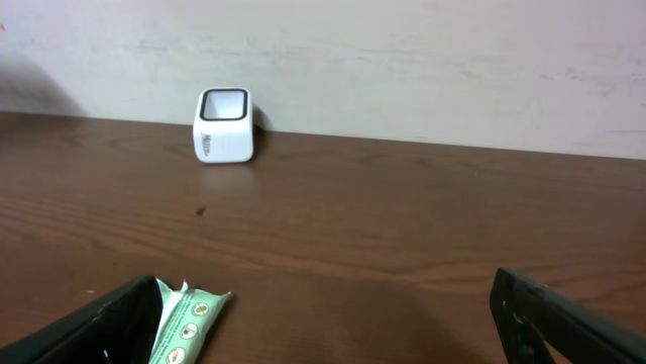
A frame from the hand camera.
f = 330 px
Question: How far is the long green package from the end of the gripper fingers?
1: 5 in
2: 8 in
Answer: 2

